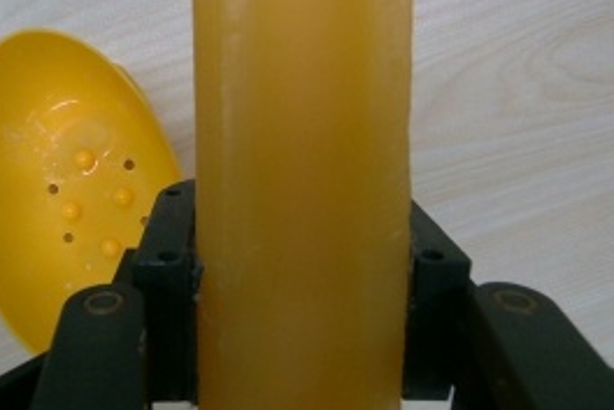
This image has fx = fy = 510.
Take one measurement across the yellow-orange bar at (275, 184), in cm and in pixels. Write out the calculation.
Physical size ≈ 3.1 cm
Edge pixels: (198, 184), (408, 184)
Size in pixels = 408 − 198 = 210 px
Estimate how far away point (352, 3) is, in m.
0.07
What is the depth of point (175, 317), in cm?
7.7
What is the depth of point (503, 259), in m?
0.24
